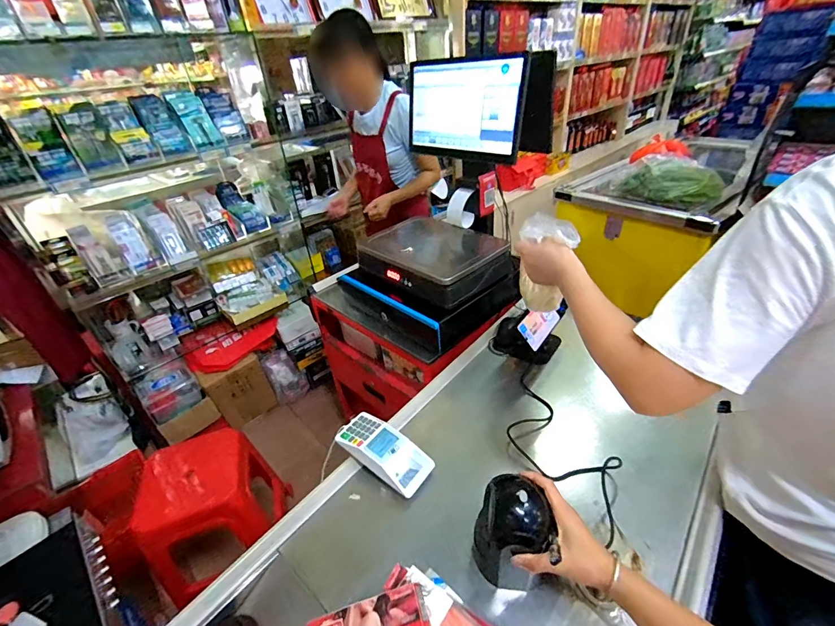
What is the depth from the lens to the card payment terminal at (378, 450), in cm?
70.3
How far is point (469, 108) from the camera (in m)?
0.955
